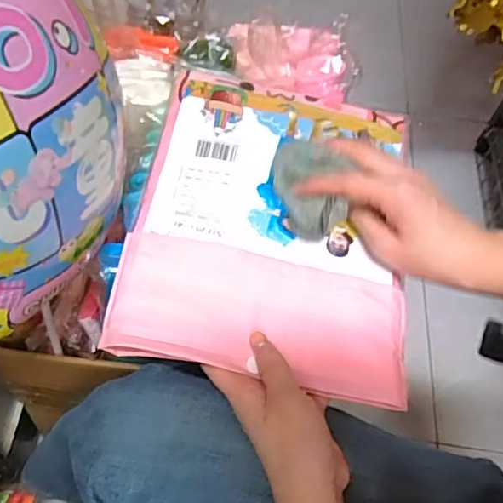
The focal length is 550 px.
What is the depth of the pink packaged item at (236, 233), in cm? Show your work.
Edge pixels: (104, 315), (406, 377)
Physical size ≈ 23.8 cm
Apparent size = √((406 - 104)² + (377 - 315)²) = 308 px
Distance from the camera = focal length · physical size / apparent size = 550 · 23.8 / 308 = 42.5 cm
